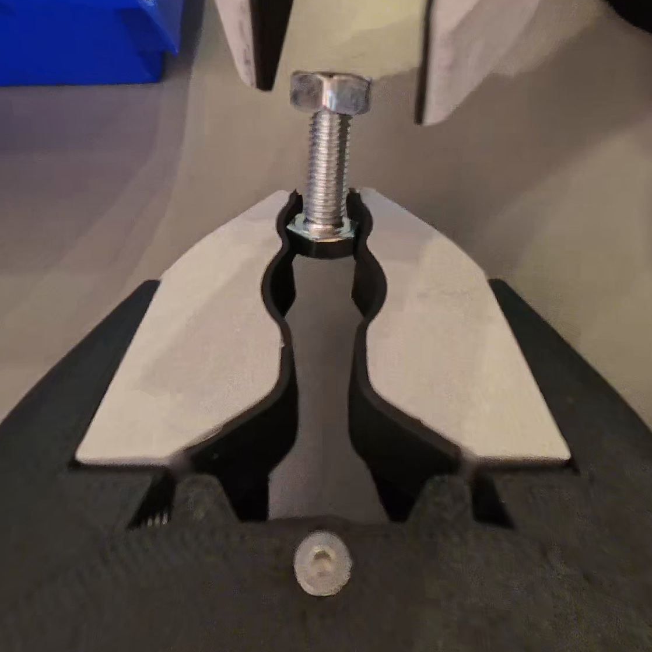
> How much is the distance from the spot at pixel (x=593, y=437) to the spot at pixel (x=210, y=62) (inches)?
8.2 inches.
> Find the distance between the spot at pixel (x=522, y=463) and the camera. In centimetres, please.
6.7 centimetres.
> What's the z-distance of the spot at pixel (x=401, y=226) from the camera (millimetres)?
106 millimetres.
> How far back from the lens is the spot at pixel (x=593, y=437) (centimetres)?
6.9 centimetres.
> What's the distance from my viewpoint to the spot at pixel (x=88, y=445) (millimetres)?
68 millimetres.
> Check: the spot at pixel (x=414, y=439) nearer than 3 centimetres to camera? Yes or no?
No.
